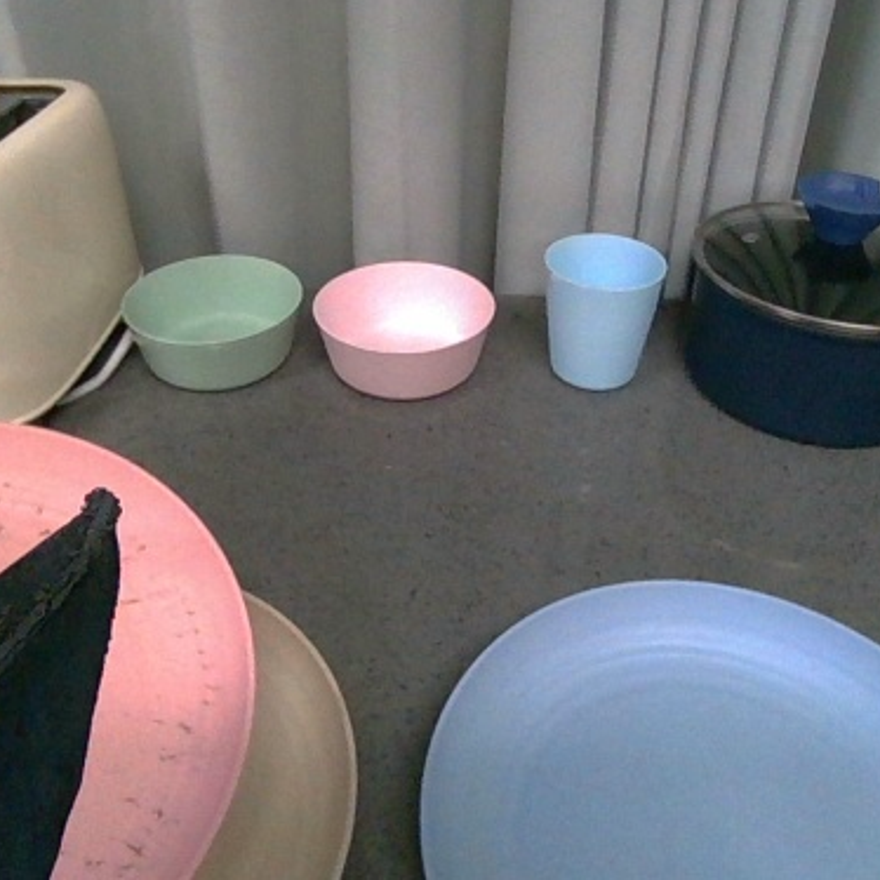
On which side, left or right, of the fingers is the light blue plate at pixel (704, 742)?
right

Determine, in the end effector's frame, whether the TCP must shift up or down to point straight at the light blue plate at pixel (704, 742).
down

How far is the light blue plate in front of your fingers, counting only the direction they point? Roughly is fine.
17 centimetres

